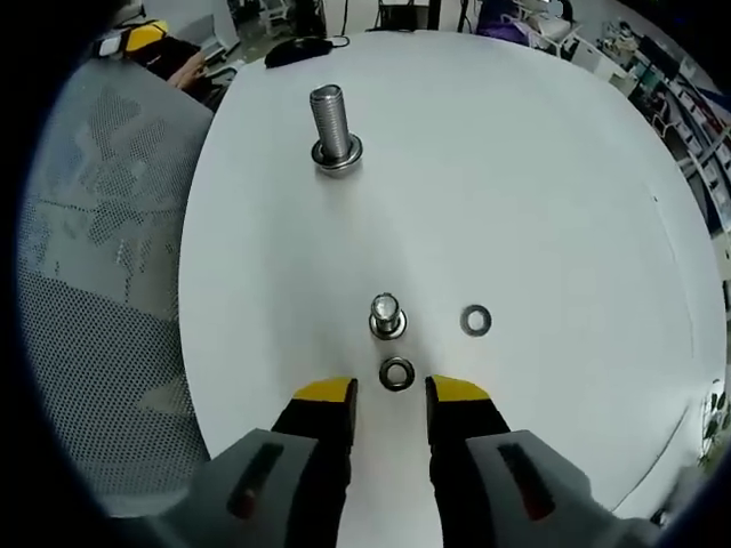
Ignore everything else; how wide is the washer?
0.020 meters
What's the camera depth reading for the white table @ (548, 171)?
0.170 meters
What's the range from the camera to the tall threaded stud?
0.127 meters
For the log: distance between the white table and the washer @ (395, 373)?
0.215 meters
